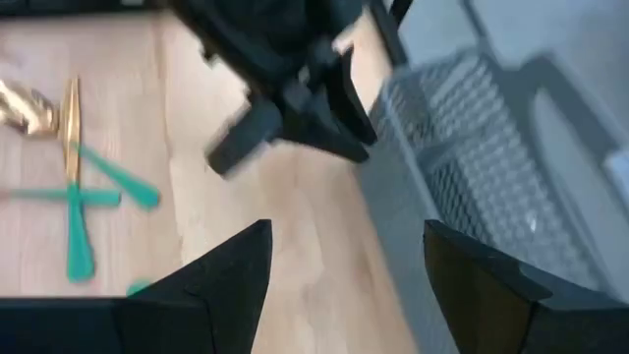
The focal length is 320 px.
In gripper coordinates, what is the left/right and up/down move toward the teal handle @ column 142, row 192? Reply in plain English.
The alignment correction needed for the teal handle @ column 142, row 192 in the end effector's frame is 19.3 cm to the left and 7.4 cm down.
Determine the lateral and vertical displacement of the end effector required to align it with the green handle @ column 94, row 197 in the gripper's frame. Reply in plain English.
To center the green handle @ column 94, row 197 on the tool axis, the gripper moves 23.8 cm to the left and 7.5 cm down.
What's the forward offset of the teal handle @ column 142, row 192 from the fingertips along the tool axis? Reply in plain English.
21.0 cm or so.
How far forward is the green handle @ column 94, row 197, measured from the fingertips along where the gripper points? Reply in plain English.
Approximately 20.0 cm.
